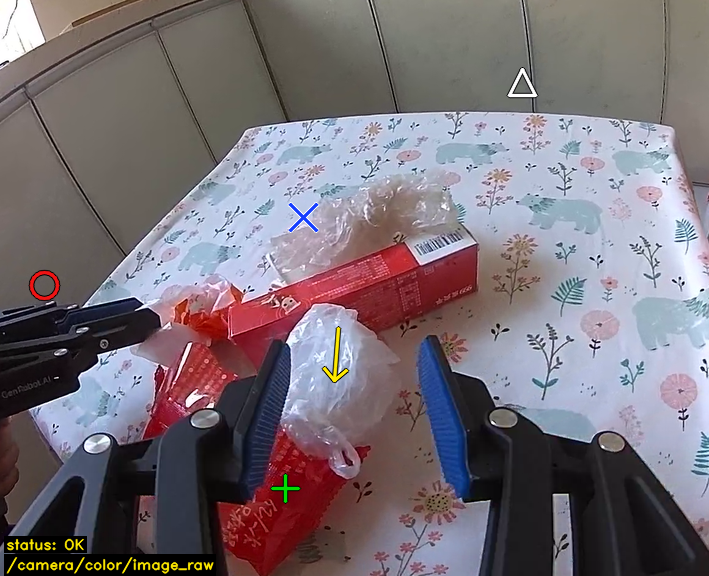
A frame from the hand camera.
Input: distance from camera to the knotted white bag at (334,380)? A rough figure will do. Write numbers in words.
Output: Fifteen centimetres
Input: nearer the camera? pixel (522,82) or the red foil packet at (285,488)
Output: The red foil packet at (285,488)
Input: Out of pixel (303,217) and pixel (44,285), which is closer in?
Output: Pixel (303,217)
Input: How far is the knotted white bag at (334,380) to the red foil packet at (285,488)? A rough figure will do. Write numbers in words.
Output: Five centimetres
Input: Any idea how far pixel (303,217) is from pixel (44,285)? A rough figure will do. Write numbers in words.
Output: Fifty-seven centimetres
